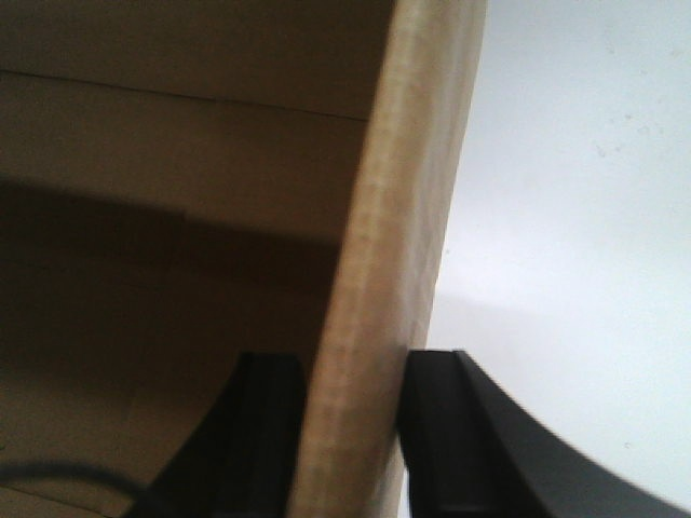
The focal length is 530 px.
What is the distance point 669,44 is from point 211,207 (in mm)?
379

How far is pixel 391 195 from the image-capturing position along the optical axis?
8.3cm

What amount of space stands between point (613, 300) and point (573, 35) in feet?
0.724

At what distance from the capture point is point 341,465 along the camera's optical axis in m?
0.078

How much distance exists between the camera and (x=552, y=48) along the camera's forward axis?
1.434ft

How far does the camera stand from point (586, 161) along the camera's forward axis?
1.336 ft

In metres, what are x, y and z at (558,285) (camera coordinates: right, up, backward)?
(0.152, -0.032, -0.380)

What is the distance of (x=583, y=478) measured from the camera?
6.9 cm

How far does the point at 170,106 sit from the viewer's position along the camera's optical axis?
36.0cm

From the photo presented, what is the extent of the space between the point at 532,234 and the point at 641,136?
0.116 metres

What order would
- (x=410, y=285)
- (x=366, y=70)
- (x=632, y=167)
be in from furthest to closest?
(x=632, y=167), (x=366, y=70), (x=410, y=285)

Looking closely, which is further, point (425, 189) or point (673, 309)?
point (673, 309)

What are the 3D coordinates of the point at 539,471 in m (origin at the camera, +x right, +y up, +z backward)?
(0.025, -0.030, -0.069)

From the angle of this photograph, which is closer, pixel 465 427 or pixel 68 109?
pixel 465 427

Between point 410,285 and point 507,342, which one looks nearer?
point 410,285

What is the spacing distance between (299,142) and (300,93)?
0.031 metres

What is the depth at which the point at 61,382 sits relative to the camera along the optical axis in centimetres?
32.5

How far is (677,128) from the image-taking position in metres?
0.405

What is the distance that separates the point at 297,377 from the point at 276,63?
257 mm

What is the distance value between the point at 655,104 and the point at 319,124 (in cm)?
26.8

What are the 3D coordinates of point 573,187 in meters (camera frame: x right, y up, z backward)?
(0.172, 0.040, -0.402)

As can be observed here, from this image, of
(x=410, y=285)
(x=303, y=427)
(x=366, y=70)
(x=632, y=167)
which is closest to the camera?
(x=303, y=427)

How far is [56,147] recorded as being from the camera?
1.224 ft
